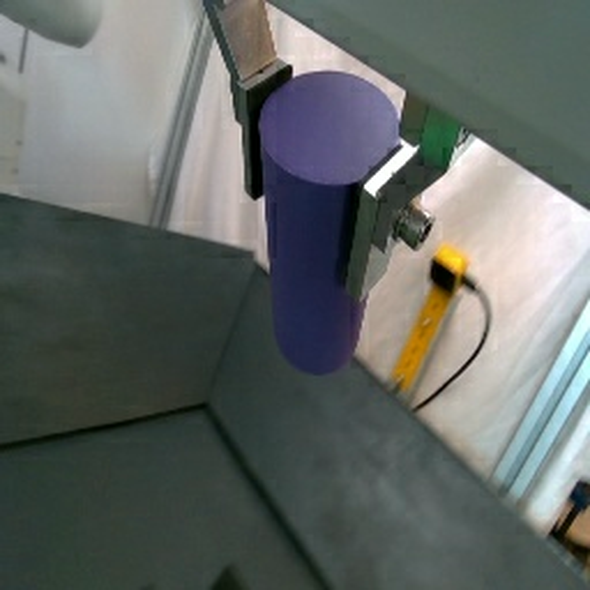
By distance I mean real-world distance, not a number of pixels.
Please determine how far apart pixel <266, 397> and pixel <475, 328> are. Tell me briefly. Roughly 33.1 cm.
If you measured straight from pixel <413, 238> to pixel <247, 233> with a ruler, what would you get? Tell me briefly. It's about 76.6 cm.
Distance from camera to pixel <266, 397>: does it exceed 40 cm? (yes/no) Yes.
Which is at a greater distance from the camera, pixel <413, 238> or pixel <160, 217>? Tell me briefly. Pixel <160, 217> is further.
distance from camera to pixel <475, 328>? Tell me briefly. Close to 55.1 cm.
